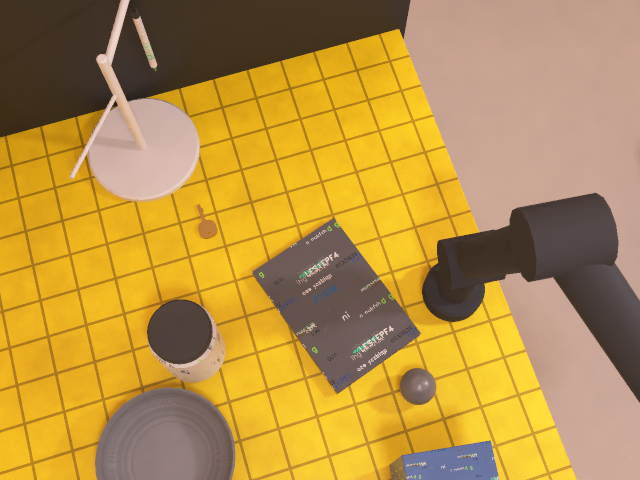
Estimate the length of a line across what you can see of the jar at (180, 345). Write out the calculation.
Real size ≈ 7.9 cm
Edge pixels: (162, 364), (210, 316)
Size in pixels = √((210 - 162)² + (364 - 316)²) = 68 px
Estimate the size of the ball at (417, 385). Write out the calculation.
Real size ≈ 4.5 cm
Edge pixels: (405, 399), (430, 373)
Size in pixels = √((430 - 405)² + (399 - 373)²) = 36 px
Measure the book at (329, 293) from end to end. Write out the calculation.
Real size ≈ 19.4 cm
Edge pixels: (294, 244), (378, 363)
Size in pixels = √((378 - 294)² + (363 - 244)²) = 146 px
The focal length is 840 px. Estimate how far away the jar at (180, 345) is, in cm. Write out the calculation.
Depth = focal length × real size / size in pixels = 840 × 7.9 / 68 = 97.6 cm
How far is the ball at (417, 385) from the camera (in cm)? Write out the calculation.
Depth = focal length × real size / size in pixels = 840 × 4.5 / 36 = 105.0 cm
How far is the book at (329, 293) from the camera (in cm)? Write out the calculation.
Depth = focal length × real size / size in pixels = 840 × 19.4 / 146 = 111.6 cm
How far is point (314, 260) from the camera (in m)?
1.118
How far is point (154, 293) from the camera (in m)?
1.117
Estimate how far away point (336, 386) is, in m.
1.065
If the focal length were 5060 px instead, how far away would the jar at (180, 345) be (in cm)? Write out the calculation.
Depth = focal length × real size / size in pixels = 5060 × 7.9 / 68 = 587.9 cm
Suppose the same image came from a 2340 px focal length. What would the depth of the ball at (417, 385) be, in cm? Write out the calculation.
Depth = focal length × real size / size in pixels = 2340 × 4.5 / 36 = 292.5 cm
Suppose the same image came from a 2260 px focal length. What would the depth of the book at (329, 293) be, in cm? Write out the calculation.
Depth = focal length × real size / size in pixels = 2260 × 19.4 / 146 = 300.3 cm
